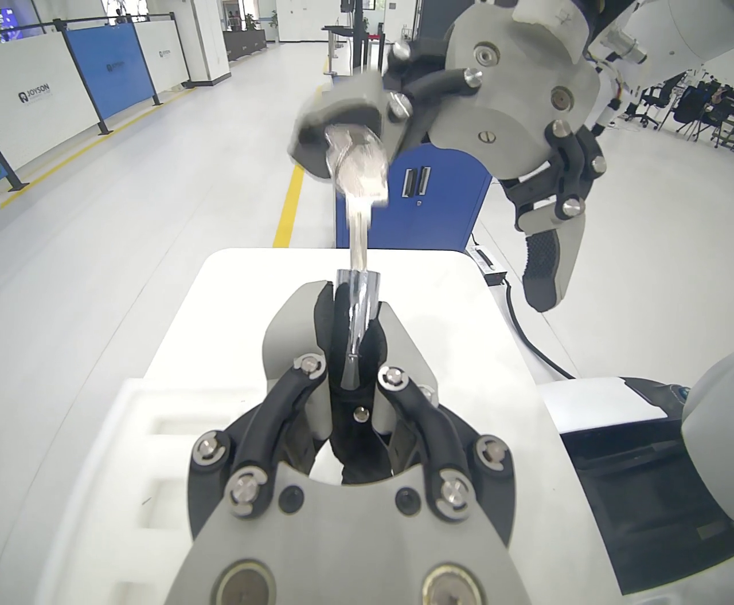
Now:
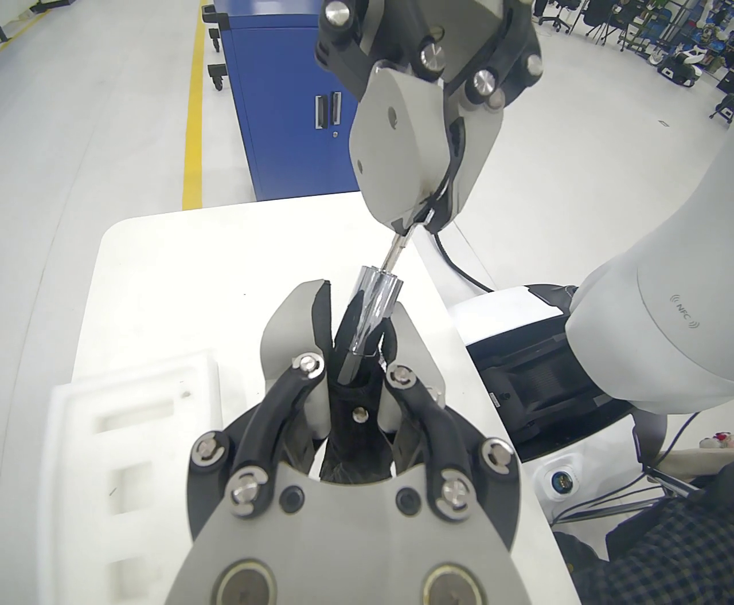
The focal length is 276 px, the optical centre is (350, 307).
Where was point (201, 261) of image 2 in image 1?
[284, 293]
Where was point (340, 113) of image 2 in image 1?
[426, 185]
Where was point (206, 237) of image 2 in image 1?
[293, 273]
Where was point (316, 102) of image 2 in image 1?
[406, 174]
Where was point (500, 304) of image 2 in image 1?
[589, 394]
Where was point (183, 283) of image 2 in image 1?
[265, 309]
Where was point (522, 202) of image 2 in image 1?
[611, 288]
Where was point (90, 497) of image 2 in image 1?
[123, 501]
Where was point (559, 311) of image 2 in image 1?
[663, 414]
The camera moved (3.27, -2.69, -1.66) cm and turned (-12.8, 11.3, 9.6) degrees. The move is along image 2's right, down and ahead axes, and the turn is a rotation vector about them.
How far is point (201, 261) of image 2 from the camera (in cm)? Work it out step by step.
Match in image 1: (284, 293)
Lens distortion: small
Without the rotation = (284, 293) rotated by (12.8, -11.3, -9.6) degrees = (212, 244)
Disparity in y = 244 − 261 = -17 px
Pixels from centre = 244 − 307 = -63 px
Depth = (focal length × move down − pixels from centre × move ahead) ÷ disparity = (276 × (-2.69) − (-63) × (-1.66)) ÷ (-17) = (-742.44 − 104.58) ÷ (-17) = -847.02 ÷ (-17) = 49.8 cm
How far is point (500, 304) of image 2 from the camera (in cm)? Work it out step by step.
Match in image 1: (589, 394)
Lens distortion: too large to triangulate
Depth by eye ≈ 82.5 cm
